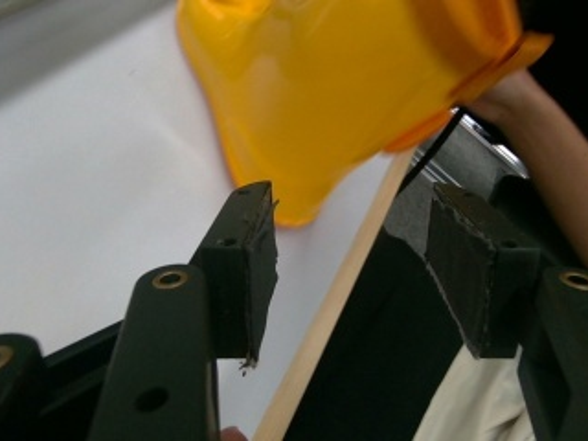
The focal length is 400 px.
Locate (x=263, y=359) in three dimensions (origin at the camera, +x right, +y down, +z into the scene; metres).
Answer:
(-0.018, 0.086, 0.249)

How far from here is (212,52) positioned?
0.931ft

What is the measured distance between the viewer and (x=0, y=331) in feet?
0.666

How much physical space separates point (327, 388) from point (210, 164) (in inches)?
7.37

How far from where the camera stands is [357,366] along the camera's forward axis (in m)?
0.326

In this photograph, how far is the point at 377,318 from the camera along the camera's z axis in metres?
0.366

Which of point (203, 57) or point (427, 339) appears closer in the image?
point (203, 57)

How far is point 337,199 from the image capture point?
0.322 metres

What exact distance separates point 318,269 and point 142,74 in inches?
7.32

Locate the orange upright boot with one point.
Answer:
(342, 94)

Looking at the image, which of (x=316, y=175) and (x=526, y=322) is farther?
(x=316, y=175)

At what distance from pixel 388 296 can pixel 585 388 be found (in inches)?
13.65

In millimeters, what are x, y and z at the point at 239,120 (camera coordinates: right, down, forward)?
(-35, -65, 264)

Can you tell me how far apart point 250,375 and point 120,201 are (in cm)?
13.2

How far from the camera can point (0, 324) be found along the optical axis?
0.204m

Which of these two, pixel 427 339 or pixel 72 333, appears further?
pixel 427 339

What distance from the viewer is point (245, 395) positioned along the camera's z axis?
237 millimetres

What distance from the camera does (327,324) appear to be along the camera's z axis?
28.6 centimetres
